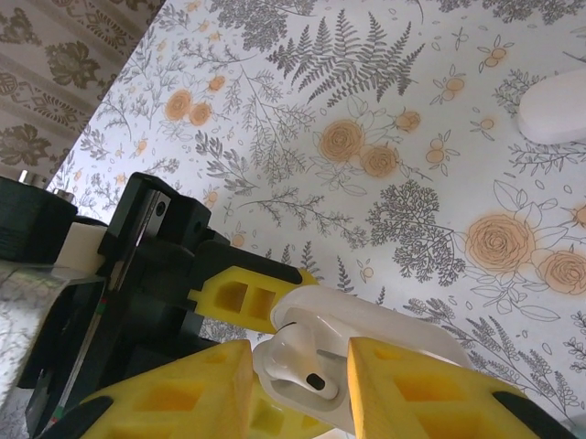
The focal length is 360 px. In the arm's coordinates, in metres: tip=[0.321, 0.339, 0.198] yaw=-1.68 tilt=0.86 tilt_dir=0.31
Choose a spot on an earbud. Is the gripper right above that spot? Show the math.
Earbud: pixel (295, 357)
Going straight down, the gripper lands at: (318, 353)
Error right in the picture ≈ -0.006 m
Error up in the picture ≈ -0.001 m
Picture right, in the arm's axes = (cos(yaw), sin(yaw)) = (cos(-1.68), sin(-1.68)) = (-0.109, -0.994)
Picture up, in the arm's axes = (-sin(yaw), cos(yaw)) = (0.994, -0.109)
Move = error right * picture right + error up * picture up = -0.006 * (-0.109, -0.994) + (-0.001) * (0.994, -0.109) = (0.000, 0.006) m
New position = tip + move = (0.321, 0.339) + (0.000, 0.006) = (0.321, 0.345) m
Distance to move = sqrt(0.000^2 + 0.006^2) = 0.006 m
Lined up (within 0.02 m)? 0.006 < 0.02, so yes
